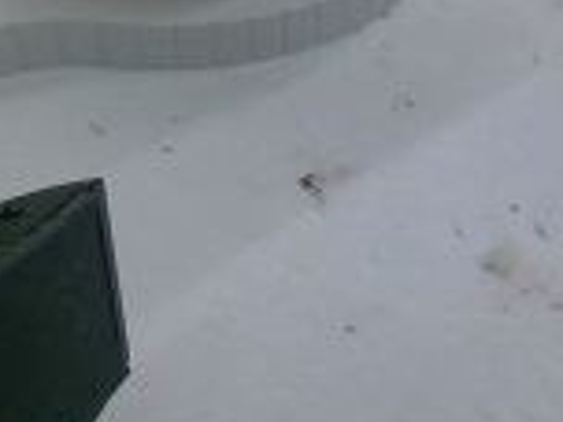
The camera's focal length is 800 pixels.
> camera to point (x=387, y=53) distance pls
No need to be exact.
The camera is 24 cm from point (x=387, y=53).
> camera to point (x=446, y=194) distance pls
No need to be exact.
The camera is 20 cm from point (x=446, y=194).
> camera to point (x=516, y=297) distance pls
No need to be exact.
The camera is 18 cm from point (x=516, y=297).
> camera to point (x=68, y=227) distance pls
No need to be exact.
The camera is 9 cm from point (x=68, y=227).
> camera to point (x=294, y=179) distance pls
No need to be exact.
The camera is 20 cm from point (x=294, y=179).
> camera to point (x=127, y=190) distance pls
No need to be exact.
The camera is 20 cm from point (x=127, y=190).
